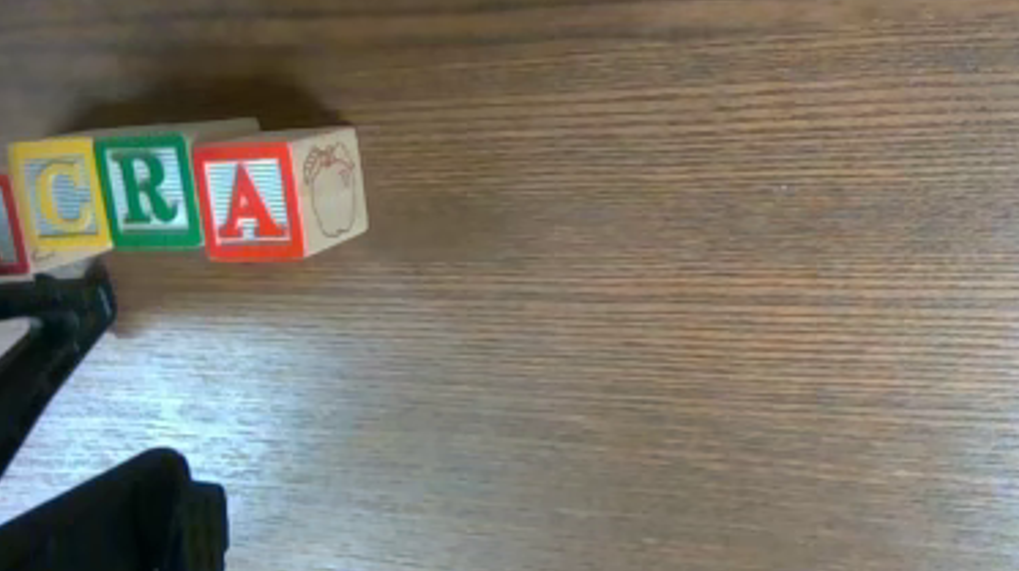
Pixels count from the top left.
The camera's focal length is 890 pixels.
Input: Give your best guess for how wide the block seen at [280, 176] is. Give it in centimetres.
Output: approx. 4.0 centimetres
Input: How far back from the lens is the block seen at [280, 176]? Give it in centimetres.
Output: approx. 22.0 centimetres
